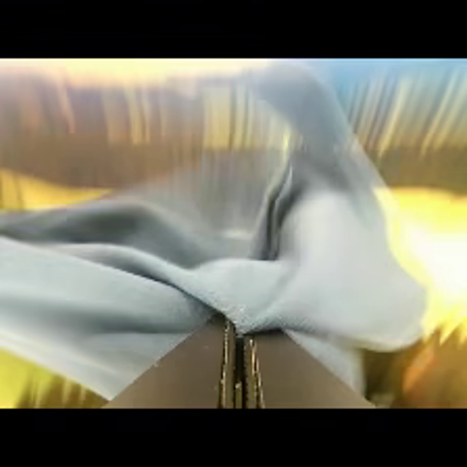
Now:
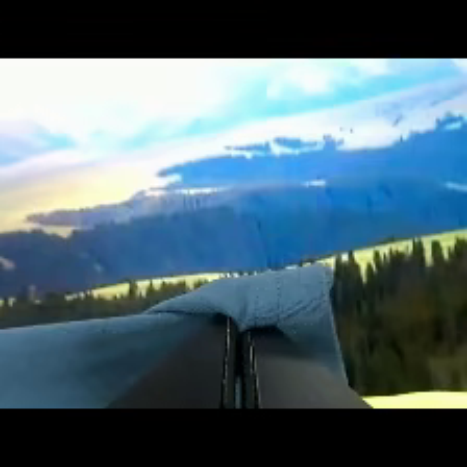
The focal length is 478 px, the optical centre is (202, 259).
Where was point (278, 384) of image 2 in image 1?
on the gripper
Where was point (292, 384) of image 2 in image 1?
on the gripper
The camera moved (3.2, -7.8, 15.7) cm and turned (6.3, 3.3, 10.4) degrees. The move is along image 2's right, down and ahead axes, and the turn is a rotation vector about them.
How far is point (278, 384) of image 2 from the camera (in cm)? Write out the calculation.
Match in image 1: it moves with the camera, so can't triangulate
Estimated depth ≈ 11.5 cm
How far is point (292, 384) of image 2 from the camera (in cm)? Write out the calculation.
Match in image 1: it moves with the camera, so can't triangulate
Estimated depth ≈ 11.3 cm
